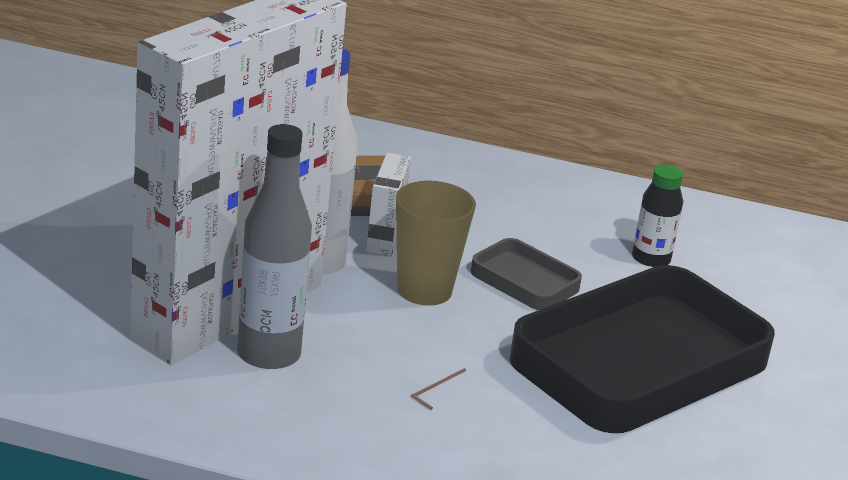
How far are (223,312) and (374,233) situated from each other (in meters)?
0.224

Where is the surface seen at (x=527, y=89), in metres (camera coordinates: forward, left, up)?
(2.279, -0.133, 0.193)

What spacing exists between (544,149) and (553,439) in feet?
2.576

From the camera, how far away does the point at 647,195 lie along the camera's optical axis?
183.7cm

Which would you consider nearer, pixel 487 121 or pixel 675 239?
pixel 675 239

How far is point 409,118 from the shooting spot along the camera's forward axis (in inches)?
92.24

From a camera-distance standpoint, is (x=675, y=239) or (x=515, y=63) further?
(x=515, y=63)

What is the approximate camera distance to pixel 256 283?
159.1 cm

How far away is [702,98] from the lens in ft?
7.291

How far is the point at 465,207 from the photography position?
5.729ft

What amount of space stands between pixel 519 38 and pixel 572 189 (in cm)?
32.8

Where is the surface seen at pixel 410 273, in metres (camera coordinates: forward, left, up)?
(1.737, 0.013, -0.033)

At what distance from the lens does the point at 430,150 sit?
2035mm

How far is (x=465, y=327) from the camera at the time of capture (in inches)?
68.03

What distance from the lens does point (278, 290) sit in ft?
5.218

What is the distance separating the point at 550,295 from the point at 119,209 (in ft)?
1.509

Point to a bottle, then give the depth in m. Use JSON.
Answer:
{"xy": [275, 259], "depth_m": 1.573}

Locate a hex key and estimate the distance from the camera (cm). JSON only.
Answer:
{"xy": [433, 385], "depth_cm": 163.5}

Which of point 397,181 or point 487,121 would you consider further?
point 487,121
